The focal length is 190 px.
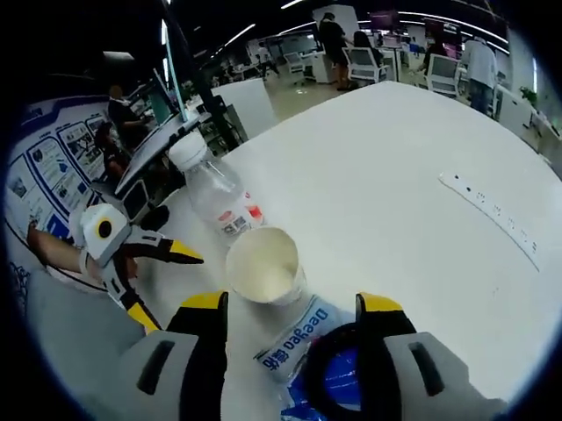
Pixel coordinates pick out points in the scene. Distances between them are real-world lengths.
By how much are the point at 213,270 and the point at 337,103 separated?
0.597m

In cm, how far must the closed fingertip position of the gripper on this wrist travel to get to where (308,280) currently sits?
8.8

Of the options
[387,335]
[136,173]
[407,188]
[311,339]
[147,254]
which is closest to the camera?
[387,335]

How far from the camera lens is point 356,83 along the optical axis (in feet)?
8.008

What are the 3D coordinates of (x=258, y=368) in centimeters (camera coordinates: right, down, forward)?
(-3.6, 17.6, 15.2)

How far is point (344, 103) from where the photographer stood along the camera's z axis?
515 millimetres

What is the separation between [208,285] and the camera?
239 millimetres

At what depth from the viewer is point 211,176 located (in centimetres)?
14.8

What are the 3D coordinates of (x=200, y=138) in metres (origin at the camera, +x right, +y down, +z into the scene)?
(-0.074, -0.063, 0.132)

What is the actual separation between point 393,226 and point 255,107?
1.894 metres

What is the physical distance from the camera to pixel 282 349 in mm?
152

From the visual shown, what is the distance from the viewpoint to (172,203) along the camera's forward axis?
0.415 m

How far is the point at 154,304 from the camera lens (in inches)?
9.30

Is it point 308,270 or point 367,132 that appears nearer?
point 308,270

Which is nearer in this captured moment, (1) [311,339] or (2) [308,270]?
(1) [311,339]

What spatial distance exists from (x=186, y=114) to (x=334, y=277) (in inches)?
16.36

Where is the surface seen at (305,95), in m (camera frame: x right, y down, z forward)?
(0.280, -2.194, 2.916)

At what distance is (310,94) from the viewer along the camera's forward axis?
2904 mm

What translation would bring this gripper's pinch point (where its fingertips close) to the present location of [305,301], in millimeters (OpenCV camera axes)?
(6, 45, 68)

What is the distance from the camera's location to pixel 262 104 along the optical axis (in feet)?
5.544

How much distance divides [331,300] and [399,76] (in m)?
3.790

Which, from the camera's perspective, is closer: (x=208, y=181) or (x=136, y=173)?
(x=208, y=181)

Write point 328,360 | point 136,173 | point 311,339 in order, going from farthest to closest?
point 136,173 > point 311,339 > point 328,360

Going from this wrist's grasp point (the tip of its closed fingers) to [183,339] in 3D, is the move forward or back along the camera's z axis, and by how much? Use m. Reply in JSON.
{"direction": "back", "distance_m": 0.078}

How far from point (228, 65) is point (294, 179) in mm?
5673

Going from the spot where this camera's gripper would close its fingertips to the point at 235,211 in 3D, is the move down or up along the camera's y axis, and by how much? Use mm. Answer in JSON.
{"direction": "up", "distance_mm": 57}

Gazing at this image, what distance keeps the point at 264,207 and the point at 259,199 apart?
24 mm
